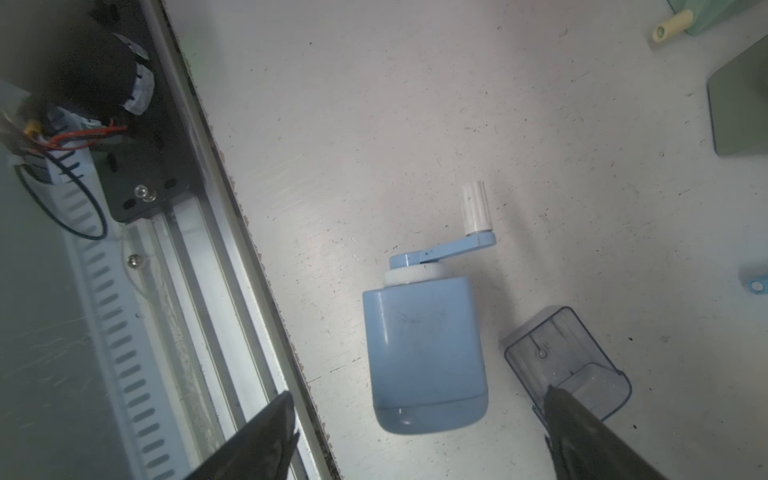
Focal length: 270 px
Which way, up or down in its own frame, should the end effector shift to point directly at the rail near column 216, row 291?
down
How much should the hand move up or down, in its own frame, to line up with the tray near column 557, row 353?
down by 6.1 cm
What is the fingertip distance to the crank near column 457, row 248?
6.9 cm
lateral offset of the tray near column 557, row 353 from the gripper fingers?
right by 11.0 cm
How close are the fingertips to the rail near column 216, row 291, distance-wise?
18.1 cm
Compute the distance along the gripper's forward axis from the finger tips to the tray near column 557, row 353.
7.8 cm
